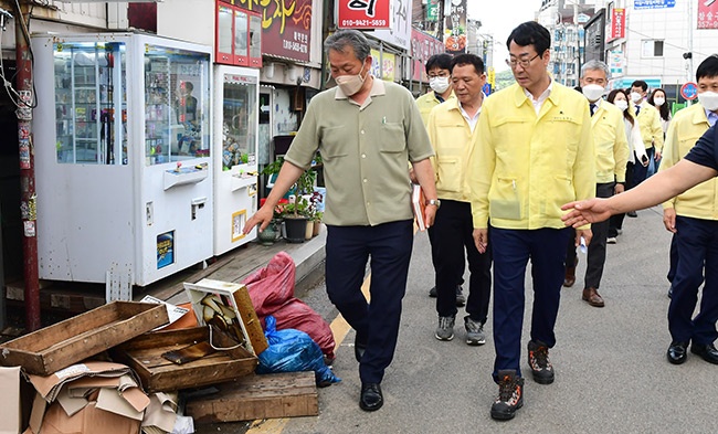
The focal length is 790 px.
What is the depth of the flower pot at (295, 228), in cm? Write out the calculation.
Edges: (293, 216), (293, 243)
Actual size ≈ 30.5 cm
Apparent size = 243 - 216 = 27 px
Depth = focal length * actual size / apparent size = 790 * 30.5 / 27 = 892.4 cm
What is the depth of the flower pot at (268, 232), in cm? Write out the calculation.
Edges: (258, 241), (279, 222)
Actual size ≈ 31.1 cm
Apparent size = sqrt((279 - 258)^2 + (241 - 222)^2) = 28 px
Depth = focal length * actual size / apparent size = 790 * 31.1 / 28 = 877.5 cm
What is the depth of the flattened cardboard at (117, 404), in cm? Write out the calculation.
Edges: (97, 398), (143, 413)
Actual size ≈ 23.0 cm
Apparent size = sqrt((143 - 97)^2 + (413 - 398)^2) = 48 px
Depth = focal length * actual size / apparent size = 790 * 23.0 / 48 = 378.5 cm
